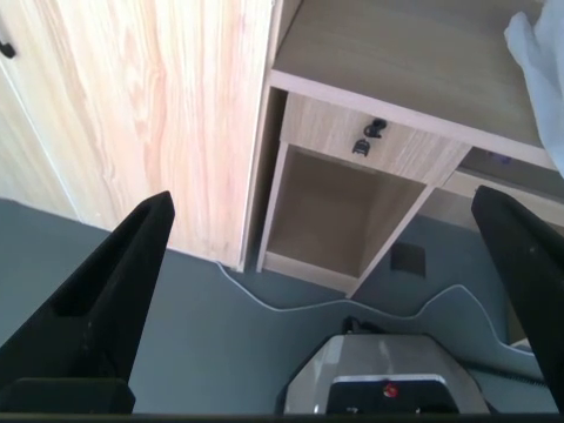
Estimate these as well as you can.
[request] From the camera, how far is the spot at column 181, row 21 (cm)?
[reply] It's 51.5 cm away.
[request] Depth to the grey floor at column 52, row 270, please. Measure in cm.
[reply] Depth: 103.7 cm.
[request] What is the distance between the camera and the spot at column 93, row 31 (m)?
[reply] About 0.558 m from the camera.
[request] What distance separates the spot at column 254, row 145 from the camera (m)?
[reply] Somewhere near 0.666 m.
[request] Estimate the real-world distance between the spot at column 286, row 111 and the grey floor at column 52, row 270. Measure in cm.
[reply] 83.3 cm or so.
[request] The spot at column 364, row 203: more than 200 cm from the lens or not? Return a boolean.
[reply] false
